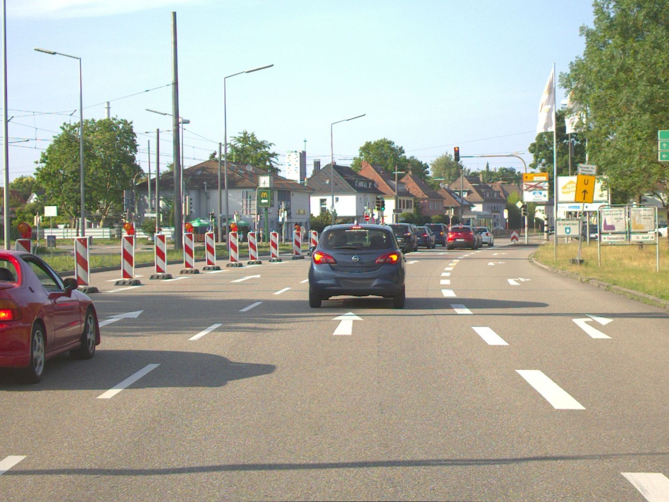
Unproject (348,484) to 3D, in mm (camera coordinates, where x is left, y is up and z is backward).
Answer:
(-79, -1358, -8387)

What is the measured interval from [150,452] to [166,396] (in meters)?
2.89

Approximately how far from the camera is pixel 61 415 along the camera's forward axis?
36.3 feet

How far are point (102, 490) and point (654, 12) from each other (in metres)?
34.5

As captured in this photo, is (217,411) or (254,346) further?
(254,346)

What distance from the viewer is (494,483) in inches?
333

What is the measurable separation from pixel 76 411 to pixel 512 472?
4073 millimetres

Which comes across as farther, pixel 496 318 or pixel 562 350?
pixel 496 318

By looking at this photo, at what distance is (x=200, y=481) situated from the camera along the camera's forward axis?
845 cm

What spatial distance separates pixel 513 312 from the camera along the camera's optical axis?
936 inches

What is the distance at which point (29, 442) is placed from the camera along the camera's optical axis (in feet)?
32.1

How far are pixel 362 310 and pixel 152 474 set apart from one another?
15265mm

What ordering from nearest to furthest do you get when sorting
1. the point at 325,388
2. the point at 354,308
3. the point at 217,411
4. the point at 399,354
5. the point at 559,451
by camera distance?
the point at 559,451 → the point at 217,411 → the point at 325,388 → the point at 399,354 → the point at 354,308

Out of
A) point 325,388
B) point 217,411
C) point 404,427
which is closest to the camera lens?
point 404,427

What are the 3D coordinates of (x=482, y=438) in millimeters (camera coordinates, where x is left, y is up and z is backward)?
(-1038, -1305, -10019)

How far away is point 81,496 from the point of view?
7.97m

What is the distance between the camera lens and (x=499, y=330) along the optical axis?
774 inches

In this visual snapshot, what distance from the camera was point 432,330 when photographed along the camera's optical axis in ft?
64.7

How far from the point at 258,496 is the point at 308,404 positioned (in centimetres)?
397

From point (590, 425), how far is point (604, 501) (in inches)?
112

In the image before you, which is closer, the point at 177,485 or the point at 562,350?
the point at 177,485

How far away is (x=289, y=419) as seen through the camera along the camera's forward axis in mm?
10914

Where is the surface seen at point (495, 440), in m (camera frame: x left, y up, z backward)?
(-1.14, -1.33, -10.12)
